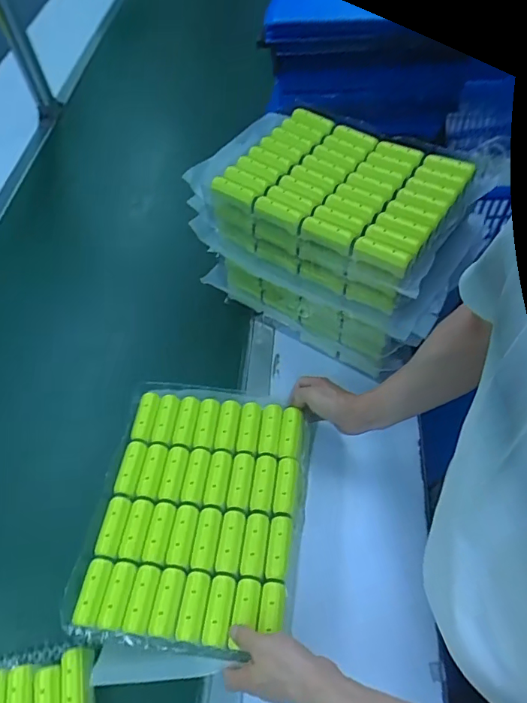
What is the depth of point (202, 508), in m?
0.663
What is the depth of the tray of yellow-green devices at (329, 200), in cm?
76.7
